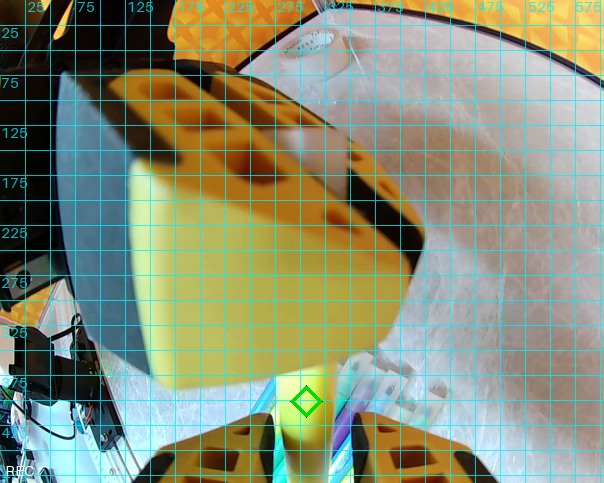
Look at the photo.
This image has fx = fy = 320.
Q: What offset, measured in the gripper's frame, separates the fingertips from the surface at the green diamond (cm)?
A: Left 0.2 centimeters, up 2.0 centimeters, back 0.8 centimeters.
